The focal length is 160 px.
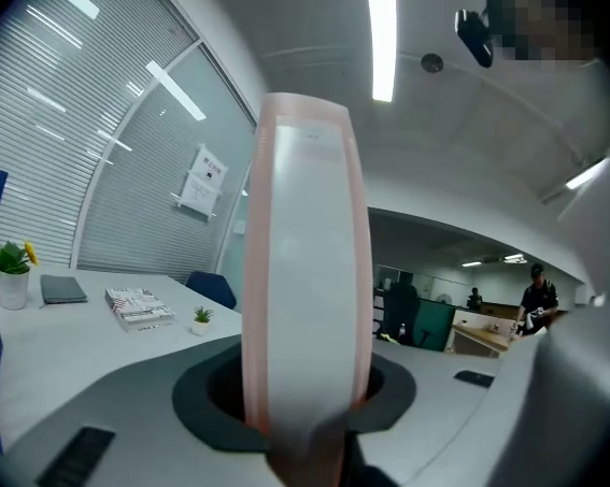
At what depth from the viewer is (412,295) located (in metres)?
1.847

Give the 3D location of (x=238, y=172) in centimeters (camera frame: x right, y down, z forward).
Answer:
(-61.8, -68.0, 139.7)

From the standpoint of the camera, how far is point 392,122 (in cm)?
238.3

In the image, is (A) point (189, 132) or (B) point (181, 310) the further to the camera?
(A) point (189, 132)

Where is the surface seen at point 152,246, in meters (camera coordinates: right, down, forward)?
(-0.928, 0.007, 0.750)

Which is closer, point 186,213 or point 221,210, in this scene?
point 186,213

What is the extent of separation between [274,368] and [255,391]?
17 millimetres

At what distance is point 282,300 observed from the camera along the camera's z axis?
0.221 ft

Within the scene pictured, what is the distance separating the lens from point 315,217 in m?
0.076

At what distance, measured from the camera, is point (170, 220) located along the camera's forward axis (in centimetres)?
85.3

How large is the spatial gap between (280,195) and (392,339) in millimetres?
2191

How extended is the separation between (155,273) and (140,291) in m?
0.483

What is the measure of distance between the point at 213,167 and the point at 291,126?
133.1cm

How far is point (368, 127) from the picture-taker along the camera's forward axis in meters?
2.482

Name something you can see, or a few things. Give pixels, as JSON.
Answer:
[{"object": "folder", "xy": [64, 290]}]

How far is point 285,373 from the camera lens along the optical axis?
0.204ft

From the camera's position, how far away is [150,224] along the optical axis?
0.720m

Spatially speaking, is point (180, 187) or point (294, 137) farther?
point (180, 187)
